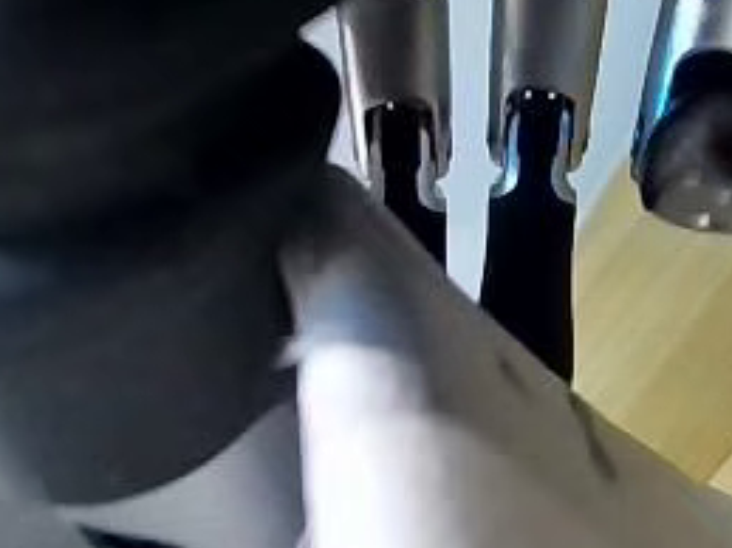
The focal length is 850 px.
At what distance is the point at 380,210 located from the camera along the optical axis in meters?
0.065

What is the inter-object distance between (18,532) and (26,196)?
0.043 m

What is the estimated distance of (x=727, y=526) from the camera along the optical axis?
72 mm

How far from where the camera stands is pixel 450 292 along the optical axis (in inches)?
2.49

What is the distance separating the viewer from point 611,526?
0.053 meters

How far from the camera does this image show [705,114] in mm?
108

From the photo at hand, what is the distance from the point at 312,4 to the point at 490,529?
0.107ft

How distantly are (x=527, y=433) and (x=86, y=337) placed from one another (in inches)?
1.09

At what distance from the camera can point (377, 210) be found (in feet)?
0.213

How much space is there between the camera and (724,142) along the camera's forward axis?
11.0cm

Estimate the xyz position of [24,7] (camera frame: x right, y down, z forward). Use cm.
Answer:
(-1.6, -1.3, 4.2)

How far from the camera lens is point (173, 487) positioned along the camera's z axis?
6.5 centimetres

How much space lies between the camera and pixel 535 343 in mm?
108

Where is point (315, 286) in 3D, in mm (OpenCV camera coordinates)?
(-3, 1, 58)

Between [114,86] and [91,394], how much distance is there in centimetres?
2.2

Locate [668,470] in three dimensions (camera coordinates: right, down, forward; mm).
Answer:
(25, 16, 68)

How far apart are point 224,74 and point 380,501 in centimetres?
2.8
